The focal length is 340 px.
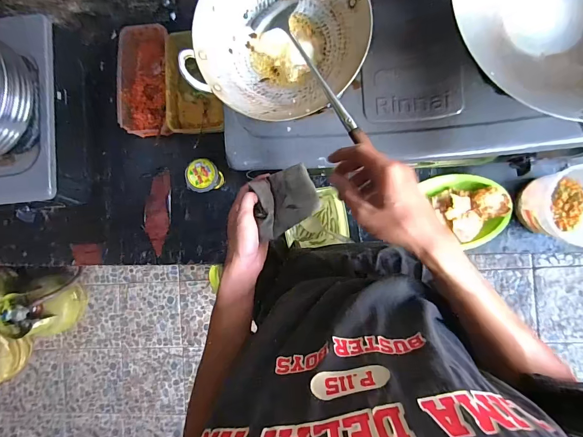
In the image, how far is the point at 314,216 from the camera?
795mm

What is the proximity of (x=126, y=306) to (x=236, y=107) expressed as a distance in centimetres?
133.3

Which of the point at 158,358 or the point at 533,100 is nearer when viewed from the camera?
the point at 533,100

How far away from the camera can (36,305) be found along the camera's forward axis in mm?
1319

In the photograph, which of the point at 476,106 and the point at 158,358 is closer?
the point at 476,106

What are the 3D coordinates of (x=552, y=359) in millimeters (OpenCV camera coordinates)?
(266, 142, 357)

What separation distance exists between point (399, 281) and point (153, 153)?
2.641 ft

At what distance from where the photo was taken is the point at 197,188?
73.1 cm

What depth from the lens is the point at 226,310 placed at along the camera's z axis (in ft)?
1.480

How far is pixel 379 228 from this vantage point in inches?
14.29

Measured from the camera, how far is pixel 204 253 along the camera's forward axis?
2.736 feet

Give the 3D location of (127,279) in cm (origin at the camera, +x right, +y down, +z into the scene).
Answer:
(-76.2, 28.1, 153.9)

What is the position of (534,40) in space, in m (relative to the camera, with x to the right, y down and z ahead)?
(0.408, -0.302, 0.570)

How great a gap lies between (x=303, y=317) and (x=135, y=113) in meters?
0.693

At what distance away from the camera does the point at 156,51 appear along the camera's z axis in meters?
0.827

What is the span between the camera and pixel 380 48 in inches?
24.17

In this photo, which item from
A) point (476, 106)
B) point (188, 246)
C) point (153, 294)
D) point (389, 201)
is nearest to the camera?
point (389, 201)

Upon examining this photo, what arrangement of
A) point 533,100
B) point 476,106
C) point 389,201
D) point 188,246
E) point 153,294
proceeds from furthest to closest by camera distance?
point 153,294 → point 188,246 → point 476,106 → point 533,100 → point 389,201

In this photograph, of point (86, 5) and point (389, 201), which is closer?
point (389, 201)

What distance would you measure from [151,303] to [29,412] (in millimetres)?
829

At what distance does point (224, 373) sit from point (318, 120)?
1.485 ft

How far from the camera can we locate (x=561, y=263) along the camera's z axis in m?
1.363

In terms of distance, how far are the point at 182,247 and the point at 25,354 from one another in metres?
1.308
